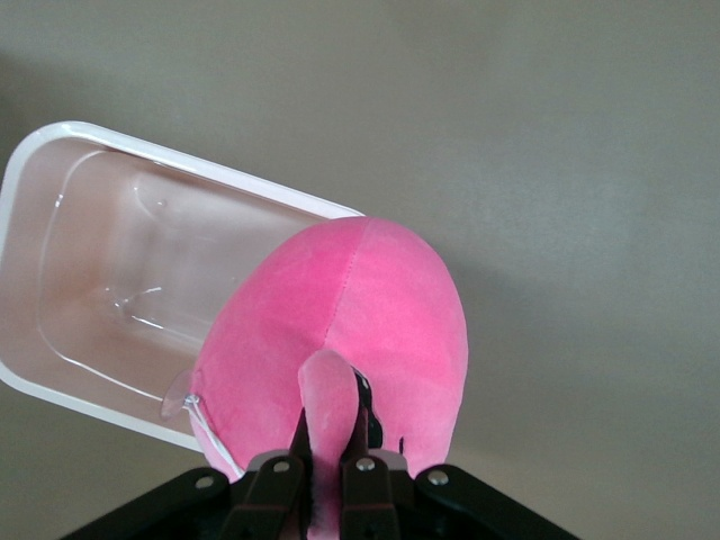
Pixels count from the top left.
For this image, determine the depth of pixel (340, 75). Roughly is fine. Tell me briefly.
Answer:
Pixel (340, 75) sits about 0.47 meters away.
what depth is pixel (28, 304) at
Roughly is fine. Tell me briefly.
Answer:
Its depth is about 0.40 meters.
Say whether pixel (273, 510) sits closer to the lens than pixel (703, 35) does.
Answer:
Yes.
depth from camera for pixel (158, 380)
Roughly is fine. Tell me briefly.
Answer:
I'd say 0.44 meters.
